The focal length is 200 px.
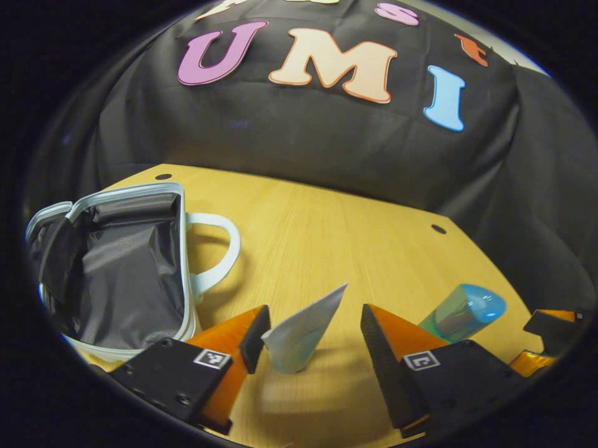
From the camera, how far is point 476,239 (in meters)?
0.53

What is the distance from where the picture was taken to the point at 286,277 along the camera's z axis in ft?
0.80

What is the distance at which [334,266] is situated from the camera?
0.908 ft

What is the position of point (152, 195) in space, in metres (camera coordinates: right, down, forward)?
(-0.253, -0.056, 0.271)

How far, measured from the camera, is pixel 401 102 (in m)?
0.41

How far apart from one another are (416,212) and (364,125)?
34.6 cm

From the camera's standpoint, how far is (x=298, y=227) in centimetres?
36.3

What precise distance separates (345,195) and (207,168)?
46.7 centimetres

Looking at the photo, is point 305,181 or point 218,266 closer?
point 218,266

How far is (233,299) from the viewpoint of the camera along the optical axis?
198 mm

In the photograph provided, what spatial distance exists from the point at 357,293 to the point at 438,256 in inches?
9.74

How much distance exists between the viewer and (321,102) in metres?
0.44

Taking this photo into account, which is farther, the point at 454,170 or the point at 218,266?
the point at 454,170

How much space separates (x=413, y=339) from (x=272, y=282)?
0.593ft

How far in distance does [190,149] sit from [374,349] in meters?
0.73

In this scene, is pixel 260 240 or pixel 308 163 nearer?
pixel 260 240

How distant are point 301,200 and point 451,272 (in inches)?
15.13

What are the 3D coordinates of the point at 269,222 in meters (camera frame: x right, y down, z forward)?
(-0.055, -0.003, 0.363)

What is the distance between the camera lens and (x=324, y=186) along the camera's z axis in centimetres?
58.7

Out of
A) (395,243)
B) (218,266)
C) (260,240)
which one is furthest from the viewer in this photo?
(395,243)

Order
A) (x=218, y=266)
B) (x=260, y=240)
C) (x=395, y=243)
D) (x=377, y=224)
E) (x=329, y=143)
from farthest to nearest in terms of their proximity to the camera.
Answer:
1. (x=329, y=143)
2. (x=377, y=224)
3. (x=395, y=243)
4. (x=260, y=240)
5. (x=218, y=266)

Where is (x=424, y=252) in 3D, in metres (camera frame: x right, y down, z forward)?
(0.259, 0.068, 0.350)

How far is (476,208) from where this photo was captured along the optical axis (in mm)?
500
